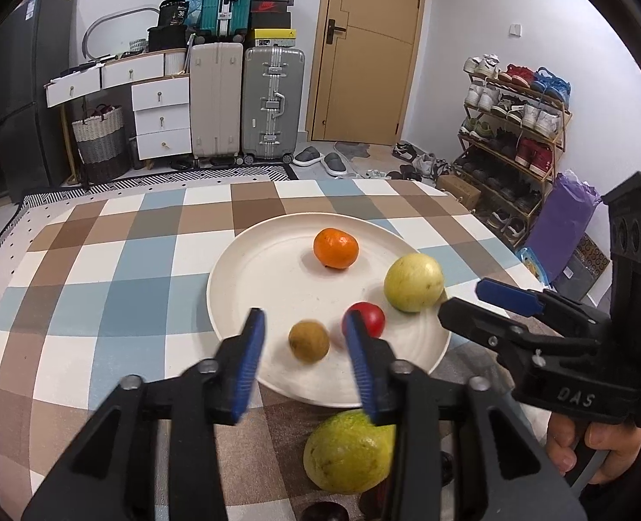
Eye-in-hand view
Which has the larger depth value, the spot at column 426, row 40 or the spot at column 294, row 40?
the spot at column 426, row 40
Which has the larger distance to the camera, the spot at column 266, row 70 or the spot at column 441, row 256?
the spot at column 266, row 70
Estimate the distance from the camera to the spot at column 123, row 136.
1.43 meters
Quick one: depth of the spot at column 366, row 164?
2.20 meters
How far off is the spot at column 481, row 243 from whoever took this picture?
0.38 meters
